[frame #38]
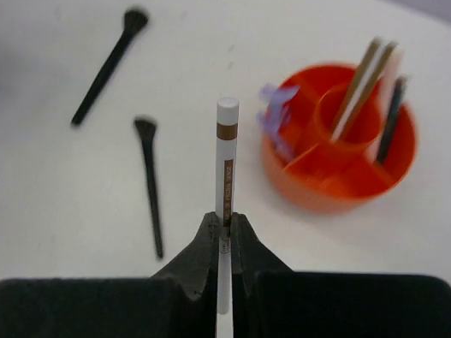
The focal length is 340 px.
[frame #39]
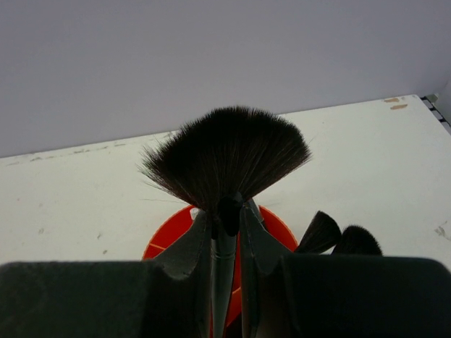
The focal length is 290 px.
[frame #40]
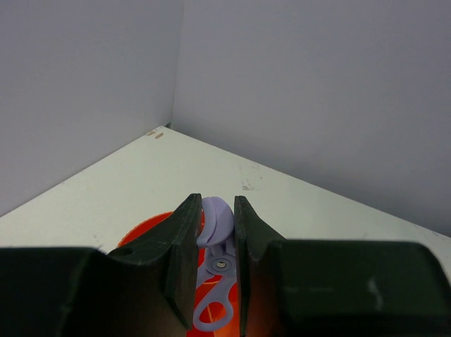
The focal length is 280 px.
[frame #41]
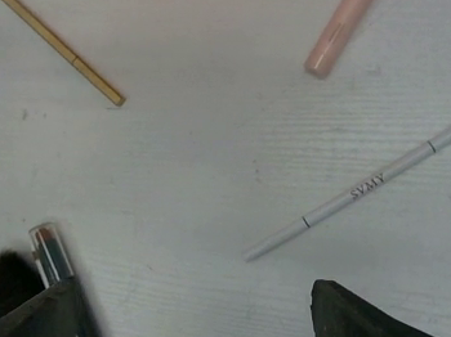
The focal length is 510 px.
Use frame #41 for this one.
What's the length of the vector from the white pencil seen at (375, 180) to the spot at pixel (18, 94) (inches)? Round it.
9 inches.

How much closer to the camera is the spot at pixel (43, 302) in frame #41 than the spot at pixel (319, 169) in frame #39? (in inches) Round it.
12 inches.

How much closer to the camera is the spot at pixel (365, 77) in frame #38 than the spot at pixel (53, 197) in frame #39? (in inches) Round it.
6 inches.

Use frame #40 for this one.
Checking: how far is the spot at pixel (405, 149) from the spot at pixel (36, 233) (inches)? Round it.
24 inches.

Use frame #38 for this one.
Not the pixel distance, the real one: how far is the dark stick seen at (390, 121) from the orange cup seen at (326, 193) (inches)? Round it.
4 inches.

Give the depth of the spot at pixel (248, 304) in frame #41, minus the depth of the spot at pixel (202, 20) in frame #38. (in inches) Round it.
-8 inches.

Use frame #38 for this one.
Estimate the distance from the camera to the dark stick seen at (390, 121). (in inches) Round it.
13 inches.

